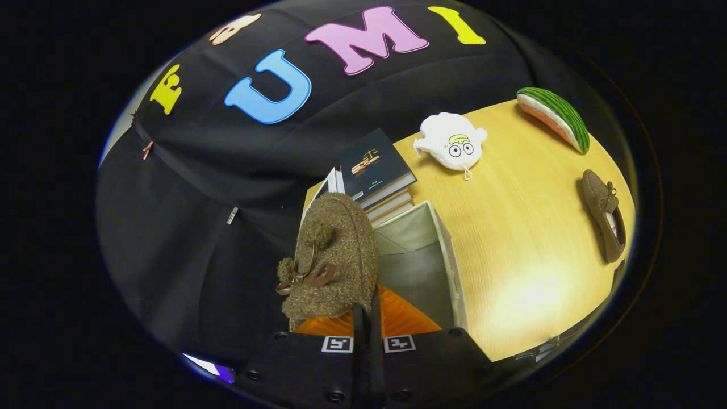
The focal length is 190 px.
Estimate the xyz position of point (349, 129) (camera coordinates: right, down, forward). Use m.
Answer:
(-0.082, -0.388, 0.699)

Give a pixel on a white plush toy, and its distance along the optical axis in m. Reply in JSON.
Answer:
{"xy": [451, 142], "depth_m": 0.387}

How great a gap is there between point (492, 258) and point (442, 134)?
0.35m

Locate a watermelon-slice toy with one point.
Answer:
(554,119)

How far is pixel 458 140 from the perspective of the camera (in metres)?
0.38

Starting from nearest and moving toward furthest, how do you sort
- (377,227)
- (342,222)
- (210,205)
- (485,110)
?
(342,222) < (377,227) < (485,110) < (210,205)

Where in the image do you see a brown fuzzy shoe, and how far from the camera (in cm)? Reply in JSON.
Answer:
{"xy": [335, 255], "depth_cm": 13.6}

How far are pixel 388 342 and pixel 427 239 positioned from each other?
1.016ft

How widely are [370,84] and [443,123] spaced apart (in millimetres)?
358

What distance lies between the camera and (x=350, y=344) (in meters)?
0.06

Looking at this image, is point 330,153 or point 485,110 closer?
point 485,110

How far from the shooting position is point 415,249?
392mm

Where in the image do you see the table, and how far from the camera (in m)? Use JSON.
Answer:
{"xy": [522, 250], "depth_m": 0.267}

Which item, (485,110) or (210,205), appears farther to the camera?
(210,205)

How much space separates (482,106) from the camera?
0.59m

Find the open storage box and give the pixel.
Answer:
(448, 255)

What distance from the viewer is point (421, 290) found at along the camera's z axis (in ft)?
1.12

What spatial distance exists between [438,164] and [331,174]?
33.5 cm

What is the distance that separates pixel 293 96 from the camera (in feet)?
1.76

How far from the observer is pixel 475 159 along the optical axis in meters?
0.39

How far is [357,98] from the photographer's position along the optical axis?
0.58 meters

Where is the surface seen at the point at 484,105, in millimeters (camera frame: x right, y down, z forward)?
(520, -551, 585)
